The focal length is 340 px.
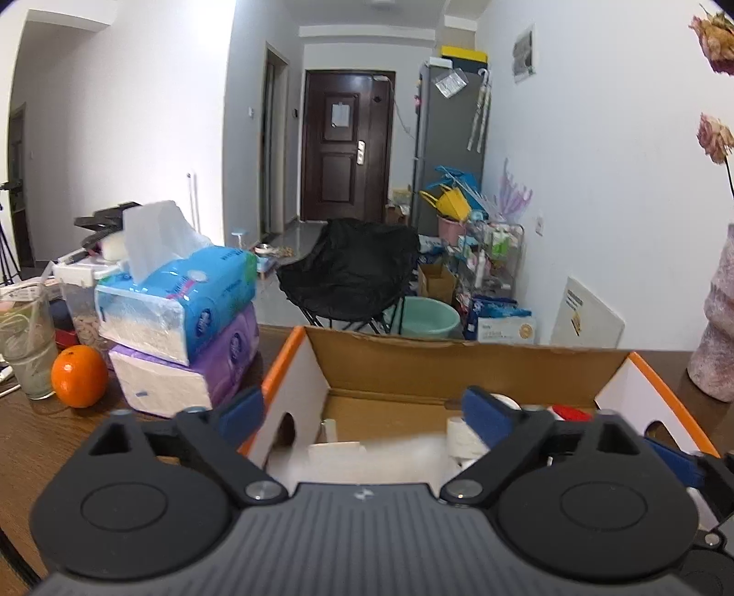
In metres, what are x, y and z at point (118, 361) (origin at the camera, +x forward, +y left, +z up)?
(0.229, 0.206, -0.047)

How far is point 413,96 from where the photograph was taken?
3722 mm

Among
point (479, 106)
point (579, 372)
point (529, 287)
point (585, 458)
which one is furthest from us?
point (479, 106)

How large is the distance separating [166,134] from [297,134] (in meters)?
2.176

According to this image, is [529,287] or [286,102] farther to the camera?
[286,102]

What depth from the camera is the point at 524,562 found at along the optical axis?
0.124 ft

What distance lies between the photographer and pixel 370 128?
12.984 feet

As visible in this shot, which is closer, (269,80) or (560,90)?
(560,90)

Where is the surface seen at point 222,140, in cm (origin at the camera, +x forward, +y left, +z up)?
(212.6, 103.7, 119.6)

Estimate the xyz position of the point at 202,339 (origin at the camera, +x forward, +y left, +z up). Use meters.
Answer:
(0.241, 0.124, -0.026)

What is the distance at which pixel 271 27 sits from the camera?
243.3 centimetres

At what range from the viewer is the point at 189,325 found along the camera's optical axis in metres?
0.222

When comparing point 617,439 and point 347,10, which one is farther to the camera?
point 347,10

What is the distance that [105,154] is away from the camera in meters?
2.115

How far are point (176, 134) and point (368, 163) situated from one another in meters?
2.594

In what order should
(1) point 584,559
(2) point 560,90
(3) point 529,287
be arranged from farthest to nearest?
(3) point 529,287
(2) point 560,90
(1) point 584,559

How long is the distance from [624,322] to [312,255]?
128.4cm

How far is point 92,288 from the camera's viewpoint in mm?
249

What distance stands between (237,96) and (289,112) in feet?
4.779

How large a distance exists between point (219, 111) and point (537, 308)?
7.887 ft

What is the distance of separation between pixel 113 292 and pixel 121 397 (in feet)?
0.403

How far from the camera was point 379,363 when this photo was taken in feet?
0.959

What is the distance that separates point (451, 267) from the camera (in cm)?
223.4
